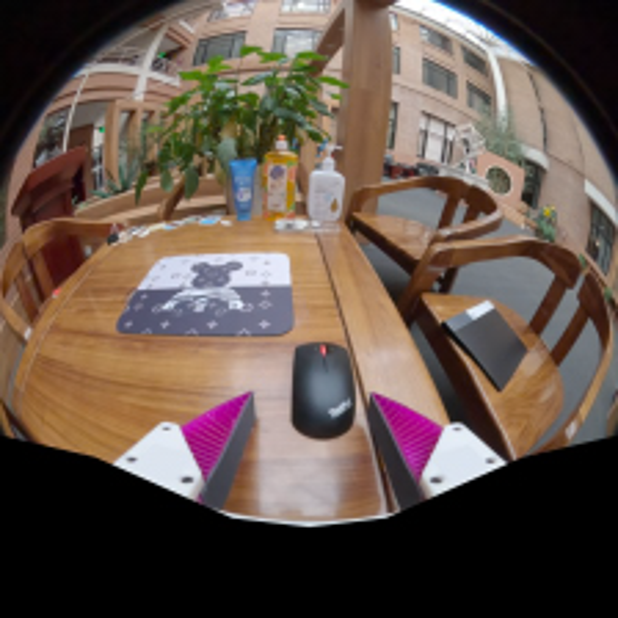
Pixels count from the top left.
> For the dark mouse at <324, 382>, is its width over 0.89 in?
yes
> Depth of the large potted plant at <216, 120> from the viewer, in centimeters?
Approximately 70.4 cm.
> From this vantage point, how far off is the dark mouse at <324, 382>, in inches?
The camera is 7.9 in from the dark mouse at <324, 382>.
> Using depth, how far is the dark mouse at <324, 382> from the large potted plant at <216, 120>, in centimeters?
About 105.8 cm apart.
